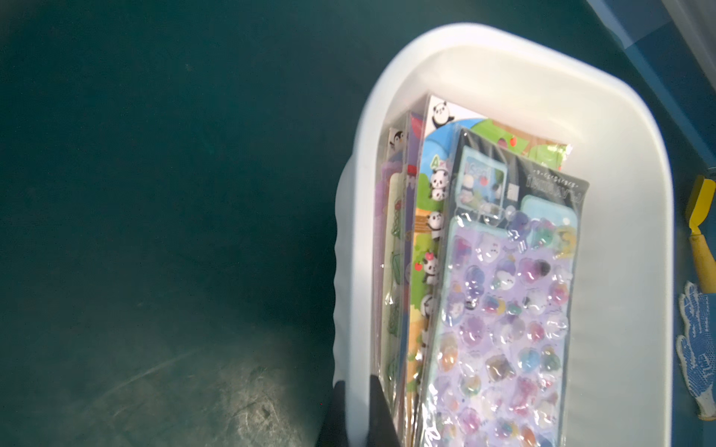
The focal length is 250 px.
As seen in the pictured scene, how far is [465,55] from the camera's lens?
0.093 metres

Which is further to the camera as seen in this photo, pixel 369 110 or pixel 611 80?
pixel 611 80

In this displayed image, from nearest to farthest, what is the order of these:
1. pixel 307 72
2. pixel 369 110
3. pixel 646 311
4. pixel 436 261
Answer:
pixel 369 110, pixel 436 261, pixel 646 311, pixel 307 72

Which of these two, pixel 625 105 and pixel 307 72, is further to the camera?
pixel 307 72

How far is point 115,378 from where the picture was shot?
13.0 cm

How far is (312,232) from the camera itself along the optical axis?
0.178 meters

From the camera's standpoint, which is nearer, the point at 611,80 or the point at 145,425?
the point at 611,80

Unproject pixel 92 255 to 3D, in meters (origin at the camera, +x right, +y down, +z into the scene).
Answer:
(-0.135, 0.010, 0.129)

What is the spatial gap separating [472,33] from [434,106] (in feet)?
0.078

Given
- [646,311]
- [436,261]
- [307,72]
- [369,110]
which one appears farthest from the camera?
[307,72]

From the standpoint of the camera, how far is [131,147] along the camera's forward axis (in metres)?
0.138

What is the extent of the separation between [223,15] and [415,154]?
0.161m

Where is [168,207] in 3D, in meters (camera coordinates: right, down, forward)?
(-0.107, -0.015, 0.144)

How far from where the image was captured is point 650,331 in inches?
4.92

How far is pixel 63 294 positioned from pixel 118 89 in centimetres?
10.4

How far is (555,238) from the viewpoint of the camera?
118mm

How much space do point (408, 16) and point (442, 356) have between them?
0.260m

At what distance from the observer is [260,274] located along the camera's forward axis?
162mm

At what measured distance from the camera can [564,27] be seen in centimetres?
33.3

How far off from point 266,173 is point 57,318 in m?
0.124

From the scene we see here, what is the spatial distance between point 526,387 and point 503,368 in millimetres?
16

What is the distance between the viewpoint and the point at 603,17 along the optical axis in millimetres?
375

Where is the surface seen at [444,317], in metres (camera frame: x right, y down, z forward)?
(0.037, 0.032, 0.105)
